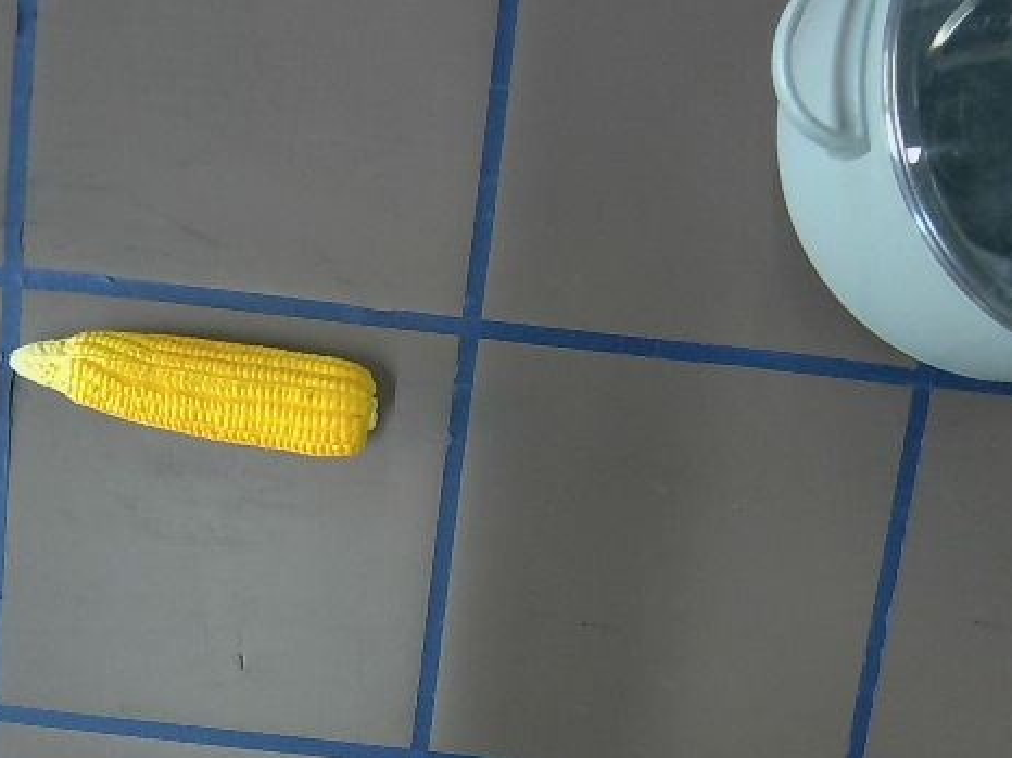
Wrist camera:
the corn length ... 0.186 m
the corn width estimate ... 0.047 m
